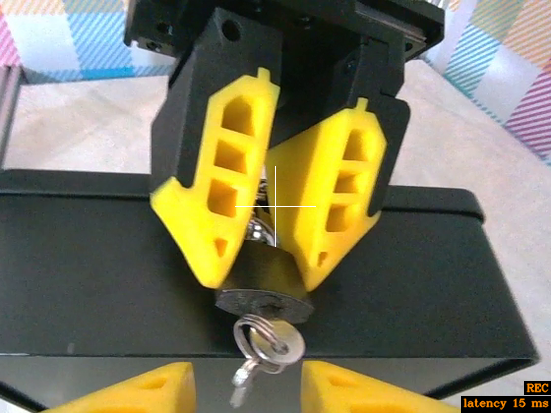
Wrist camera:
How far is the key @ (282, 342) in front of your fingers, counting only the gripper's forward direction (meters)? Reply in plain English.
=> Projected onto the approach axis, the distance from the fingertips to the key @ (282, 342) comes to 0.026 m.
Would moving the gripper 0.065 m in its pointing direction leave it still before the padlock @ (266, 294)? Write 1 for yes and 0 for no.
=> 0
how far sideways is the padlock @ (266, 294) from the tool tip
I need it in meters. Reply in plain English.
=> The left/right gap between the gripper fingers and the padlock @ (266, 294) measures 0.006 m right.
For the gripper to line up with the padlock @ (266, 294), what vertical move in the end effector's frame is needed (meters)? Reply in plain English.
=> Seen from the wrist camera, the padlock @ (266, 294) sits off the gripper axis vertically, at 0.004 m up.
